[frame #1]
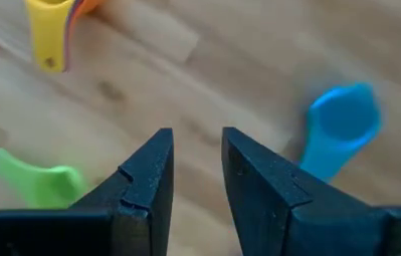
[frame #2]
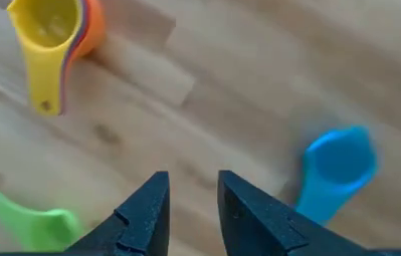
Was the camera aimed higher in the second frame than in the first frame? yes
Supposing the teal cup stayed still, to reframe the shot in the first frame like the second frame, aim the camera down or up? up
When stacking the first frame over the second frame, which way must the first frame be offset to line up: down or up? down
